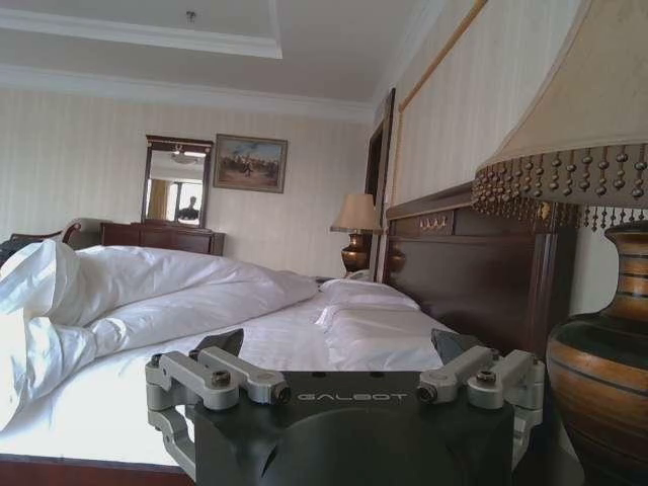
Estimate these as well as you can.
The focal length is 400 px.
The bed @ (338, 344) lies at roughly 117.1 cm from the camera.
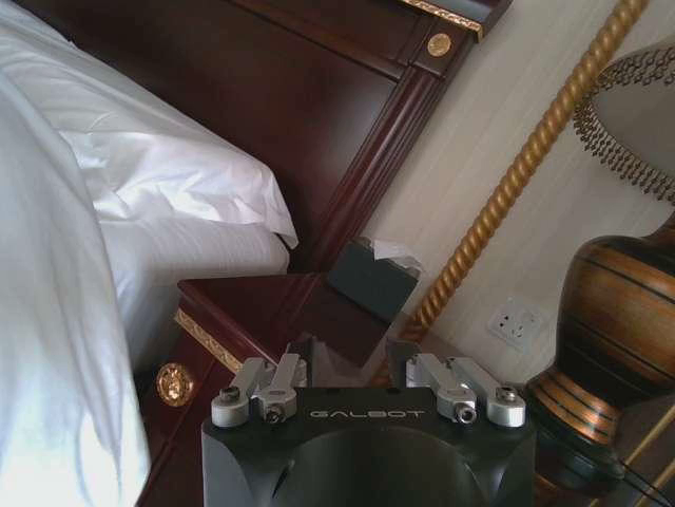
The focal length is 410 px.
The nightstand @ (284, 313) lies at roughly 47.9 cm from the camera.
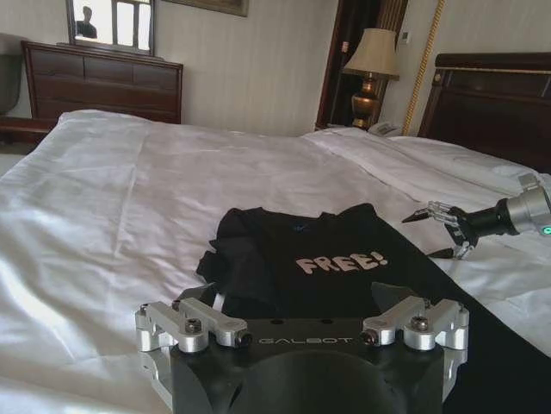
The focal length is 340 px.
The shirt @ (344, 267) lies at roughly 60.1 cm from the camera.
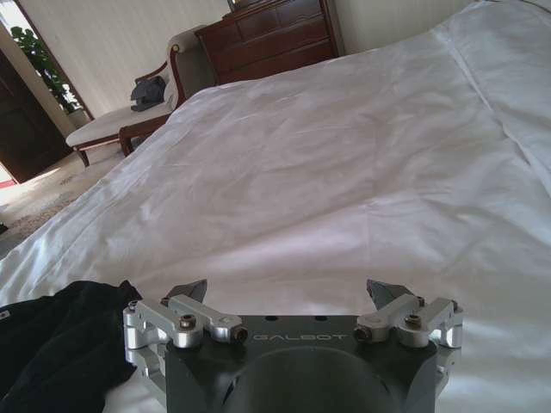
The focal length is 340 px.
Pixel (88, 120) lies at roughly 448.7 cm from the camera.
